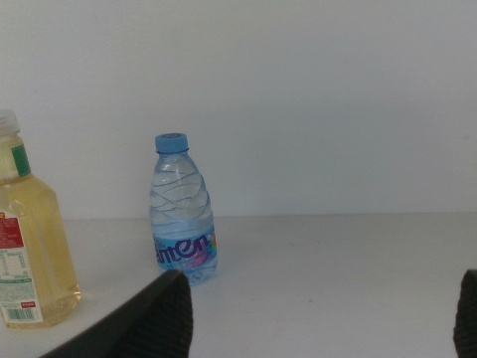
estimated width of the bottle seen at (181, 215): 6.2 cm.
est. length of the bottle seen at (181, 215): 16.5 cm.
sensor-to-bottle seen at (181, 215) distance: 46.6 cm.
